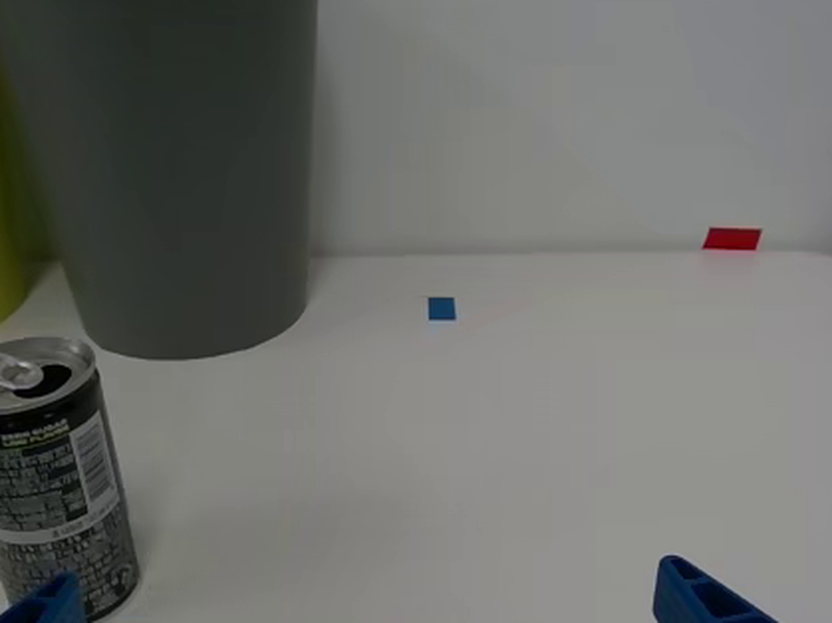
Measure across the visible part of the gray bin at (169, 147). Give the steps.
Actual size: about 16.2 cm
Edge pixels: (29, 162), (307, 154)
Size in the image = sqrt((307 - 29)^2 + (162 - 154)^2) = 278 px
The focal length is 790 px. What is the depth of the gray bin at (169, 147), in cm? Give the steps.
Distance from the camera = focal length * actual size / size in the image = 790 * 16.2 / 278 = 46.0 cm
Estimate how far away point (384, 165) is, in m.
0.610
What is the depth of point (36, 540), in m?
0.275
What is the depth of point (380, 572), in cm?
32.8
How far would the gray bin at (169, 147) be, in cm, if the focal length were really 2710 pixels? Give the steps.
Distance from the camera = focal length * actual size / size in the image = 2710 * 16.2 / 278 = 157.9 cm
